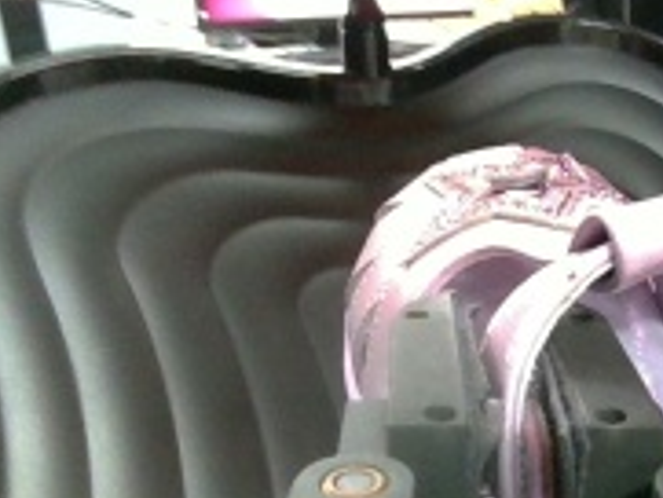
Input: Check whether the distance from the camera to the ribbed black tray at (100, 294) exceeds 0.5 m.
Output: No
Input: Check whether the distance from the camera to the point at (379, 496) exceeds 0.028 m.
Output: Yes
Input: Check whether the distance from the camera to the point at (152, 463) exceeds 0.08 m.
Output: Yes
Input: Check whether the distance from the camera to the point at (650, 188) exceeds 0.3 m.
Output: No
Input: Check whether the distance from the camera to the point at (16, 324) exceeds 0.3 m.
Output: No
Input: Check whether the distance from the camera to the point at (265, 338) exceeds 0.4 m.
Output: No
